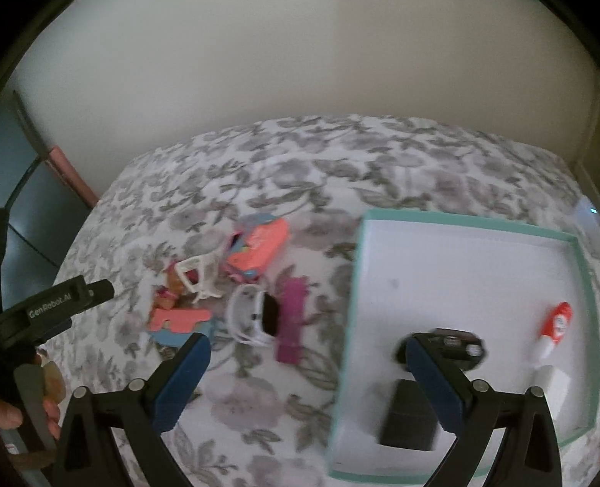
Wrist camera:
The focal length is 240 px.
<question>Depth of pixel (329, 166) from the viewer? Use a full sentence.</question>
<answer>The depth at pixel (329, 166) is 31.1 cm.</answer>
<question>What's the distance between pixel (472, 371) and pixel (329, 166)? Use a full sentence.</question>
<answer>From pixel (472, 371) to pixel (329, 166) it is 29.4 cm.</answer>
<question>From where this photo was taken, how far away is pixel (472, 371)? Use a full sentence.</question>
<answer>Judging by eye, pixel (472, 371) is 13.9 cm from the camera.</answer>
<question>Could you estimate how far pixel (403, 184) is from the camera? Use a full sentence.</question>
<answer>The distance from the camera to pixel (403, 184) comes out to 27.5 cm.</answer>
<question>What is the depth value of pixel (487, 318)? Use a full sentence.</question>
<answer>In camera coordinates, pixel (487, 318) has a depth of 15.9 cm.</answer>
